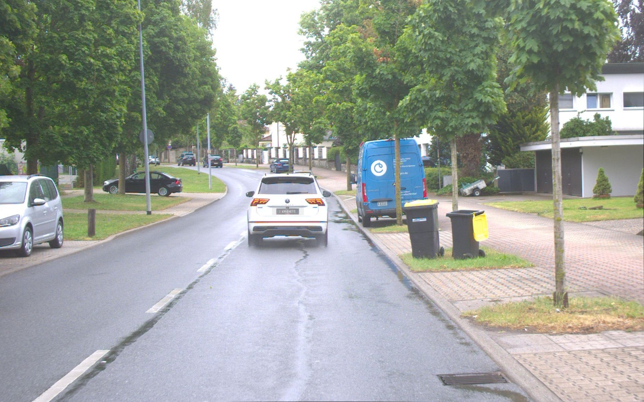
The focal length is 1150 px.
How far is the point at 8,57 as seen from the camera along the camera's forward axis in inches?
734

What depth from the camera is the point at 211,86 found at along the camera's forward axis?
59926 millimetres

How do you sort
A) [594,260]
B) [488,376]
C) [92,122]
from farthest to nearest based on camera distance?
[92,122] → [594,260] → [488,376]

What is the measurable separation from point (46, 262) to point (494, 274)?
871 centimetres

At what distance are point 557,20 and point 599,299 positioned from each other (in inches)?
160

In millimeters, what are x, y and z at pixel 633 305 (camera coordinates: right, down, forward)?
(3416, 1168, 12508)

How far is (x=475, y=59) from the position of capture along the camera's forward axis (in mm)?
20323

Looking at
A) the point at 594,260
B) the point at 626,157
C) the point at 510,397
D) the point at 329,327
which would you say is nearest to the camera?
the point at 510,397

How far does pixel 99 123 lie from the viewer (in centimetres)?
4082

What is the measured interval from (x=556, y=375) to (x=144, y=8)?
35.5 meters

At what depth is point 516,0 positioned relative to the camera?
39.5ft

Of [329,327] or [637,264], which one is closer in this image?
[329,327]

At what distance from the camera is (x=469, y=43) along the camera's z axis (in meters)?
20.6

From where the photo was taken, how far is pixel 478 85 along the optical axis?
67.1 feet

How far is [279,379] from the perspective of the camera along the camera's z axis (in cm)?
877

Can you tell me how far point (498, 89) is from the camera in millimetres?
20254

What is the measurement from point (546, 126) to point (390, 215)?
1373 inches

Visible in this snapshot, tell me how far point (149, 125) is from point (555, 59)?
4099 centimetres

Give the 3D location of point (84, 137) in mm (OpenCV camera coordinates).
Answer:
(-8129, -2048, 39616)

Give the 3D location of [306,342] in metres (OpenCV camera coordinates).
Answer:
(-0.13, 1.40, 11.13)

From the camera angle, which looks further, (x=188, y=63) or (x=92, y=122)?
(x=188, y=63)

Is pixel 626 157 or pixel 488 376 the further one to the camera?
pixel 626 157

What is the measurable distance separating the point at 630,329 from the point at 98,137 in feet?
103
